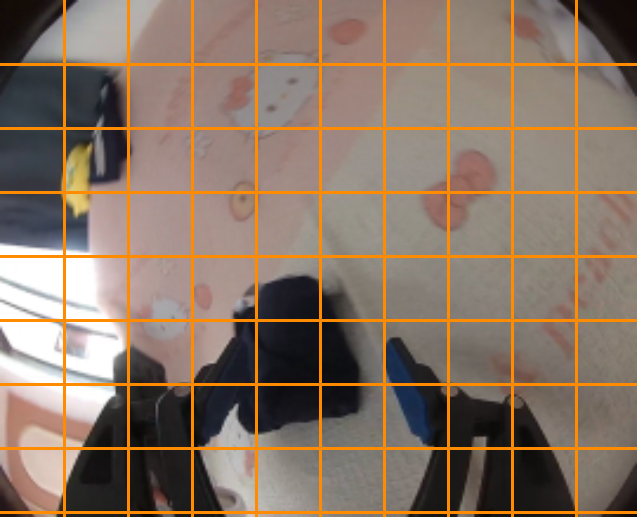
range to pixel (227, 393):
8.7 cm
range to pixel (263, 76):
33.4 cm
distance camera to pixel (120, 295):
48.5 cm
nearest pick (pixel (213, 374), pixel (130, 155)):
Pixel (213, 374)
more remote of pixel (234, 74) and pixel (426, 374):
Pixel (234, 74)
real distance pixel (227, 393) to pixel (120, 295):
62.2 cm
